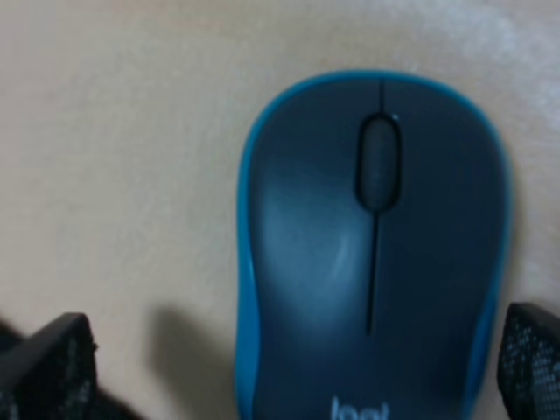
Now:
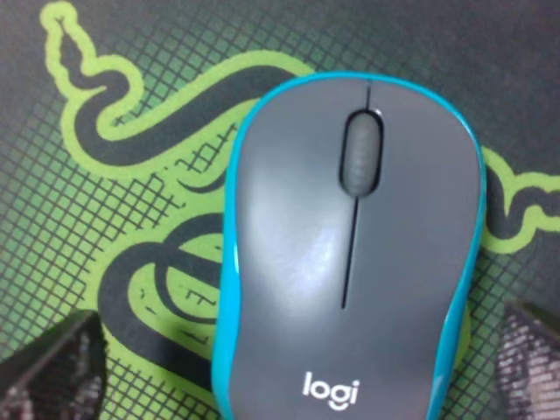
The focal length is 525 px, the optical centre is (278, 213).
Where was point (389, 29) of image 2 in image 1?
out of view
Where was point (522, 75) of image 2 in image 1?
out of view
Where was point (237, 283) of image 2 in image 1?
moved
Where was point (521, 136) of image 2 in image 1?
out of view
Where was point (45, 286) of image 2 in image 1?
out of view
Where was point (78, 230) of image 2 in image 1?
out of view
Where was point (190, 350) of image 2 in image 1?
out of view
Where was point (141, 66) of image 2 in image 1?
out of view
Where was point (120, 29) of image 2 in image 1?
out of view
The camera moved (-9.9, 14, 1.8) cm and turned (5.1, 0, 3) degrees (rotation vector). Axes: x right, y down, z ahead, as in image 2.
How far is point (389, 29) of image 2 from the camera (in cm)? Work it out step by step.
Match in image 1: out of view, so can't triangulate
Depth ~ 13.2 cm
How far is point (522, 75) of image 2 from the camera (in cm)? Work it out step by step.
Match in image 1: out of view, so can't triangulate
Depth ~ 13.2 cm
